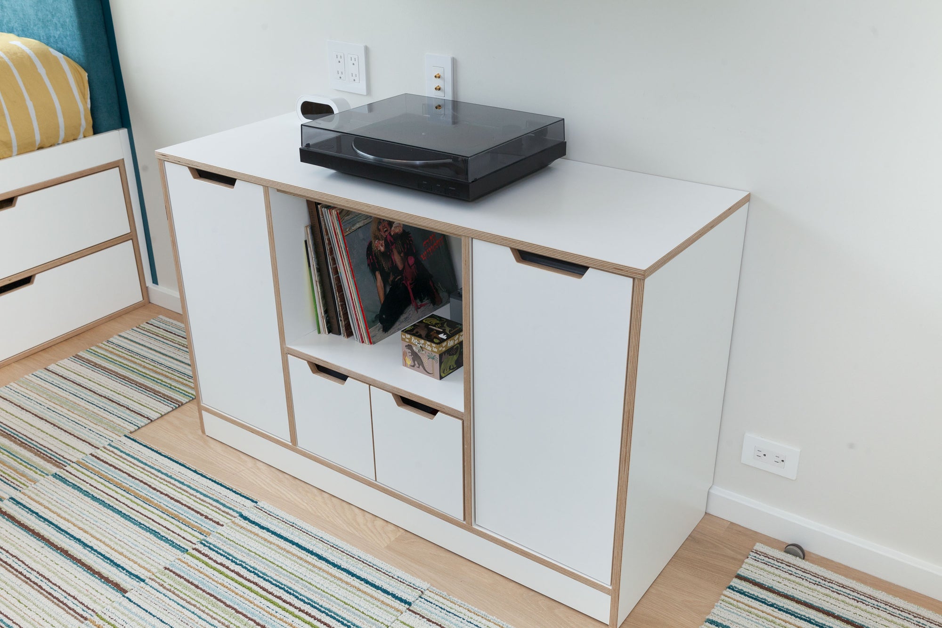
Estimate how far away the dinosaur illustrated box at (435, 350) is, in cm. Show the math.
Edges: (435, 314), (435, 378)
Actual size ≈ 13.9 cm
Size in pixels = 378 - 314 = 64 px
Focal length ≈ 820 px
Distance from the camera = focal length · actual size / size in pixels = 820 · 13.9 / 64 = 178.1 cm
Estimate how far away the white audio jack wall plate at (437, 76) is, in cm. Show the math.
Edges: (438, 54), (439, 97)
Actual size ≈ 10.4 cm
Size in pixels = √((439 - 438)² + (97 - 54)²) = 43 px
Distance from the camera = focal length · actual size / size in pixels = 820 · 10.4 / 43 = 198.3 cm
